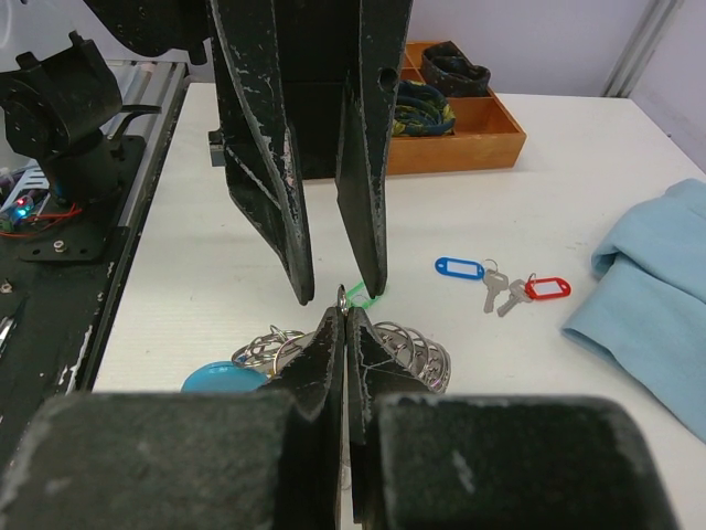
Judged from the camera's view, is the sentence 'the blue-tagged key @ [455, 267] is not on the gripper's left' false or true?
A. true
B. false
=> A
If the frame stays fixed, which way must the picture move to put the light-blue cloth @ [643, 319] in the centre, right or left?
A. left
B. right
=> A
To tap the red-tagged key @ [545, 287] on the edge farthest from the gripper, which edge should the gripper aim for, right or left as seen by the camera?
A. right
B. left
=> A
